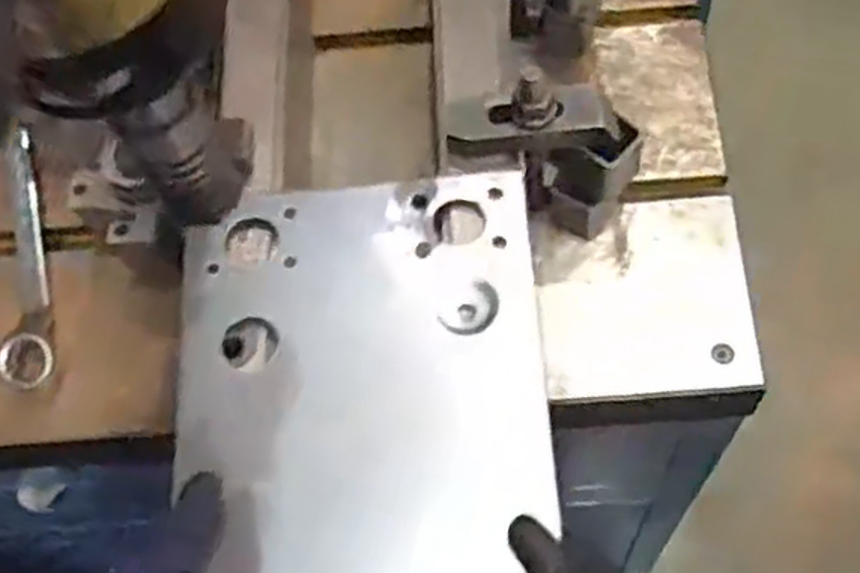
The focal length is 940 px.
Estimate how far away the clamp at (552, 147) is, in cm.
59.1
